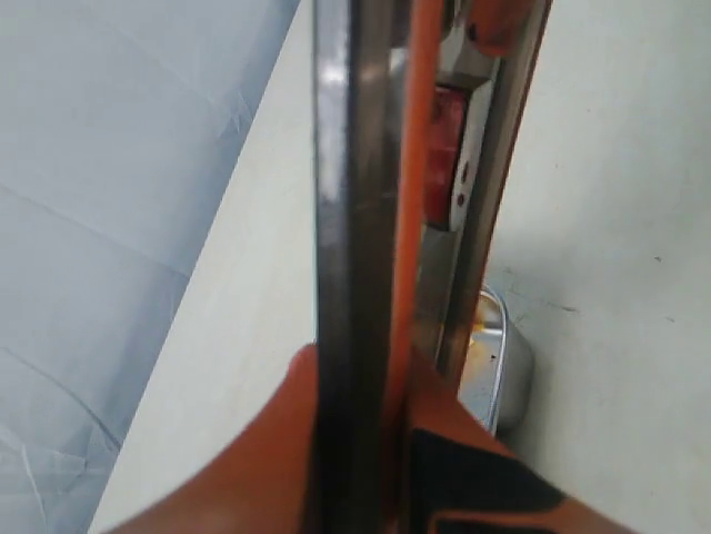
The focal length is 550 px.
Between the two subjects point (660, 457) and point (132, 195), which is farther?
point (132, 195)

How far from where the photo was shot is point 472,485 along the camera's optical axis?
0.222ft

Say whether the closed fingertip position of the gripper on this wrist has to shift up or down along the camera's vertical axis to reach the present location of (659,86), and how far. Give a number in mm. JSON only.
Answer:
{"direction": "up", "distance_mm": 145}

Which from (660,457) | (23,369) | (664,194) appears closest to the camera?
(660,457)

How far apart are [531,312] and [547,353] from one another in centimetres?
3.2

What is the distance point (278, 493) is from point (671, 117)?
411 millimetres

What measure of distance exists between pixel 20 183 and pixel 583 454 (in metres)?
0.609

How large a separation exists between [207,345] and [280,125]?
12.62 inches

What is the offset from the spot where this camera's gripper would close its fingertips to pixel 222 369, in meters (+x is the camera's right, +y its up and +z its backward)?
(-0.139, -0.101, -0.451)

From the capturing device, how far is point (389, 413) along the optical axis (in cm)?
8.7

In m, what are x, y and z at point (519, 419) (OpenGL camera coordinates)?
(0.105, -0.113, -0.349)

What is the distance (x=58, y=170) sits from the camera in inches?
25.20

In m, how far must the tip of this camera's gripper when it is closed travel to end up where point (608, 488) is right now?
0.248

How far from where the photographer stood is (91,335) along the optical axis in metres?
0.659

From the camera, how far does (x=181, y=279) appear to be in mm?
752

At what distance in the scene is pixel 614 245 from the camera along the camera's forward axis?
36.7 cm

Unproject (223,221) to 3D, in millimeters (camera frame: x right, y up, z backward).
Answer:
(-174, 27, -731)

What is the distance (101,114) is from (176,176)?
0.120 m

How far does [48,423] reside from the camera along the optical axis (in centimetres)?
61.8

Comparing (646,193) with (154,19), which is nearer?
(646,193)

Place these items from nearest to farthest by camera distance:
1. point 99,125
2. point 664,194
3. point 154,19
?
point 664,194 < point 99,125 < point 154,19

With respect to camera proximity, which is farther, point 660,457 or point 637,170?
point 637,170

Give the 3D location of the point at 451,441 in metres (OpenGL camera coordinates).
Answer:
(0.014, -0.029, -0.079)

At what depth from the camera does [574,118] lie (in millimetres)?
438

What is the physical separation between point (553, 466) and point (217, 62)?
71.2 centimetres

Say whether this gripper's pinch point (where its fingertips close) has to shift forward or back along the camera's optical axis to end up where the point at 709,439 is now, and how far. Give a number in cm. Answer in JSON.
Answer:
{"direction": "forward", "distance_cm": 16.2}

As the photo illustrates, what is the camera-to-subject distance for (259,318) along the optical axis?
1.891ft
